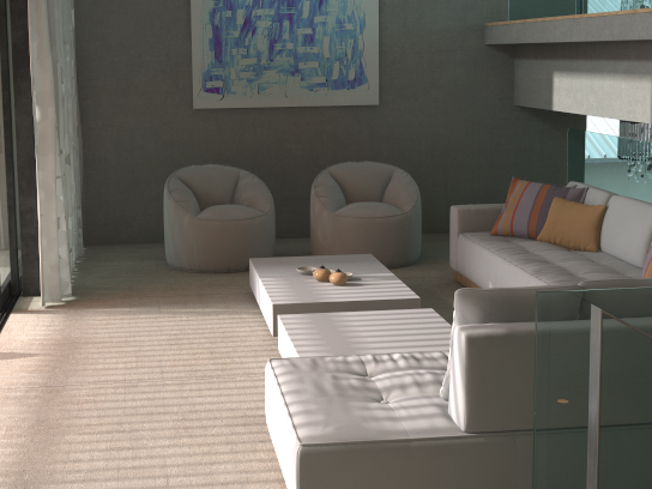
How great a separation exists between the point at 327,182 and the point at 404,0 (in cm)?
206

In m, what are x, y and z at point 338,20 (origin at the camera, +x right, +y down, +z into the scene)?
(0.11, -2.04, 9.61)

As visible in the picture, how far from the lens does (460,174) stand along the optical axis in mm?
10093

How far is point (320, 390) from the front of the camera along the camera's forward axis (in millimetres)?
4223

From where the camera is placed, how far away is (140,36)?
30.8ft

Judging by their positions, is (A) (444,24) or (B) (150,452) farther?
(A) (444,24)

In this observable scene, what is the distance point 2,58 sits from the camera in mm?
7303

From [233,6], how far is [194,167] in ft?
5.23

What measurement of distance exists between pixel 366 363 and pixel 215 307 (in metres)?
2.84

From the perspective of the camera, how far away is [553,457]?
3.45 m

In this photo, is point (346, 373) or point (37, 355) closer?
point (346, 373)

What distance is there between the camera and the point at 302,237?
9.95m

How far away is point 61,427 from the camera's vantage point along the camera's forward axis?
195 inches

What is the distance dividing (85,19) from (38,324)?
351 centimetres

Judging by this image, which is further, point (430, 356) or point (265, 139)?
point (265, 139)

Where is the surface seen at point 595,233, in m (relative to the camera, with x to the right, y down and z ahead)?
(1.77, -0.08, 7.11)

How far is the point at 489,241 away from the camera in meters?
7.44

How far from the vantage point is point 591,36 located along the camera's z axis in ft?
24.8

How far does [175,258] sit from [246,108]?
1853 mm

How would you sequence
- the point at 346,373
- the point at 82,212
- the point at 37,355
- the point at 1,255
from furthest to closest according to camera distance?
the point at 82,212
the point at 1,255
the point at 37,355
the point at 346,373

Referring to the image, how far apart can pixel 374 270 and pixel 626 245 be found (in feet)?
5.38

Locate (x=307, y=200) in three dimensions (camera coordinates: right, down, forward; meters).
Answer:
(-0.18, -0.41, 9.90)

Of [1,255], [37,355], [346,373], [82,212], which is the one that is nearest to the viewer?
[346,373]
